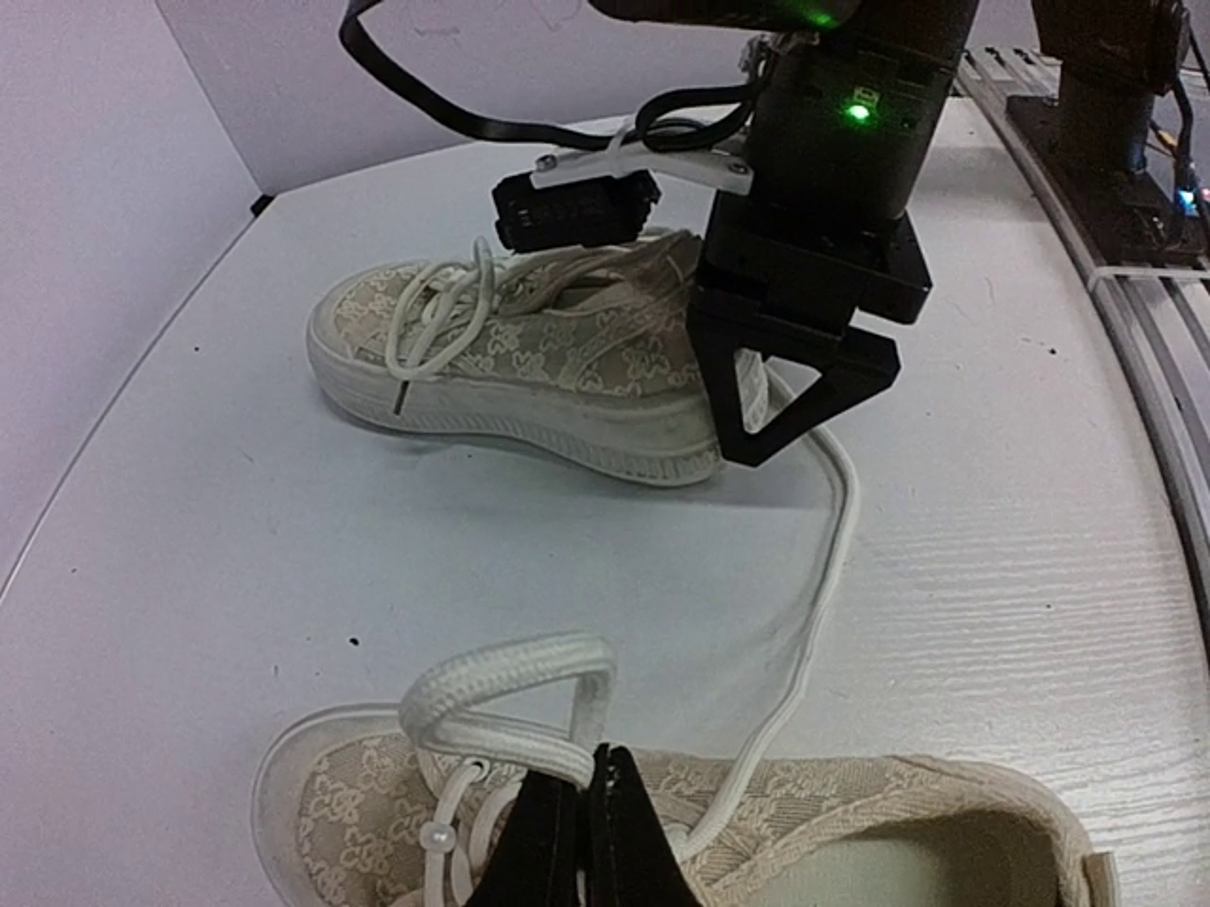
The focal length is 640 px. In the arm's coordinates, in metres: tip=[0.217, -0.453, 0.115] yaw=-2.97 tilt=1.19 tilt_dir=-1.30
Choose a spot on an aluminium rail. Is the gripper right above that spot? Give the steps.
Aluminium rail: pixel (1135, 284)
Going straight down, the gripper lands at: (681, 839)
Gap right in the image ≈ 0.263 m
Gap up in the image ≈ 0.195 m
Image right, in the arm's axes = (cos(yaw), sin(yaw)) = (cos(-2.97), sin(-2.97)) = (-0.985, -0.171)
Image up, in the arm's axes = (-sin(yaw), cos(yaw)) = (0.171, -0.985)
Move = gap right * image right + gap up * image up = 0.263 * (-0.985, -0.171) + 0.195 * (0.171, -0.985) = (-0.226, -0.237) m
New position = tip + move = (0.217, -0.453) + (-0.226, -0.237) = (-0.009, -0.690) m
Distance to move = sqrt((-0.226)^2 + (-0.237)^2) = 0.327 m
Lined up (within 0.02 m)? 0.327 >= 0.02, so no
